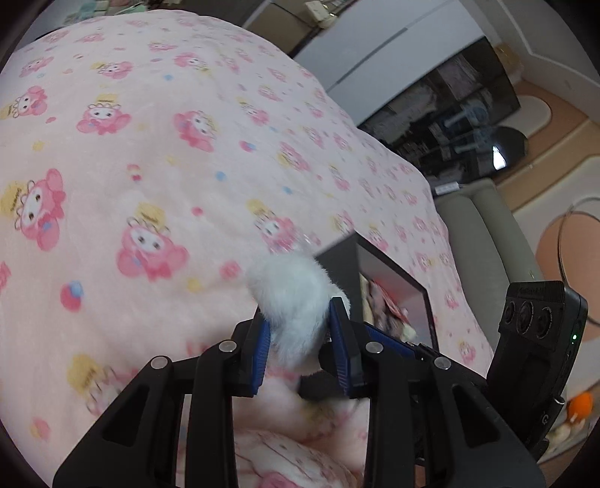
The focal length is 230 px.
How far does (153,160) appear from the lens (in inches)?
9.88

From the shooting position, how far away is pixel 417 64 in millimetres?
1177

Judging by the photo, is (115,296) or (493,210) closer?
(115,296)

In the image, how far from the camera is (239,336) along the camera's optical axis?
8.3cm

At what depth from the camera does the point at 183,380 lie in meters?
0.06

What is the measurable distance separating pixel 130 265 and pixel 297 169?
384mm

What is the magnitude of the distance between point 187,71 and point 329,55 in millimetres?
1525

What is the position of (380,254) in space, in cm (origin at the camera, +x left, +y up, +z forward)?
(-14.5, -1.6, 39.3)

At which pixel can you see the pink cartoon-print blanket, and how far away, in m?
[150,150], 0.248 m

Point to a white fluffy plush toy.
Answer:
[294, 300]

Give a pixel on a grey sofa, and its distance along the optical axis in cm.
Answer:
(476, 233), 104.6 cm

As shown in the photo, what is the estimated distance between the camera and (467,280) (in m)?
0.94

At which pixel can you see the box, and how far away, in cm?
[394,278], 44.6 cm

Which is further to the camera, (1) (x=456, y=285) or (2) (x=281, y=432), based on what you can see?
(1) (x=456, y=285)

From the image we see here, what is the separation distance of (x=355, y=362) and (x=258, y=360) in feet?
0.11

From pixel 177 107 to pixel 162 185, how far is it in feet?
0.49

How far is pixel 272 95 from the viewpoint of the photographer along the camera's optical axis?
0.58 m

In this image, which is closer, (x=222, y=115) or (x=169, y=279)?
(x=169, y=279)

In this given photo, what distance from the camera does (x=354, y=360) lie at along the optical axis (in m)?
0.07

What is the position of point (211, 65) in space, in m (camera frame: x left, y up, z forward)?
(0.195, 0.403, 0.372)

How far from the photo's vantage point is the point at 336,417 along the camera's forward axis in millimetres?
257
